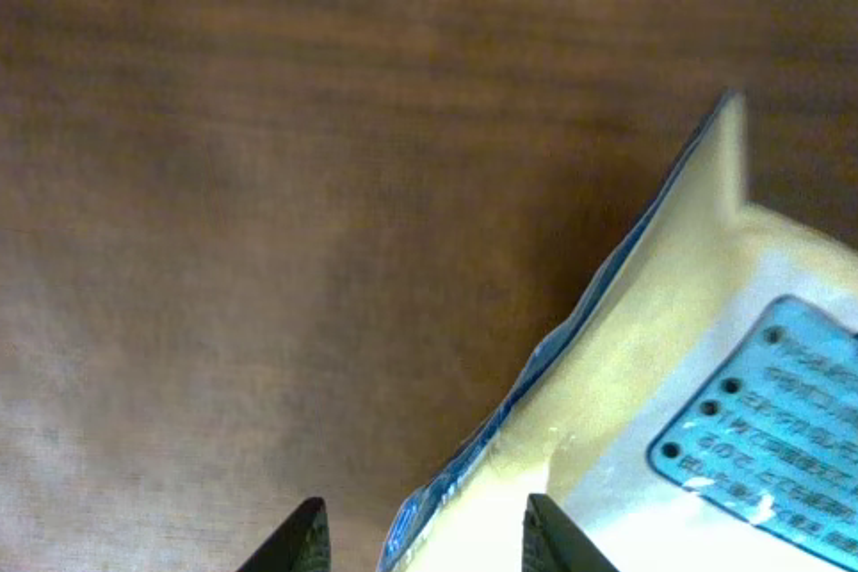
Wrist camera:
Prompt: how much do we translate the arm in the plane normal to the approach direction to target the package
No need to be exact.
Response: 2 inches right and 0 inches up, then it's aligned.

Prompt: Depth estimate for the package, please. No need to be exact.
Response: I'd say 4 inches.

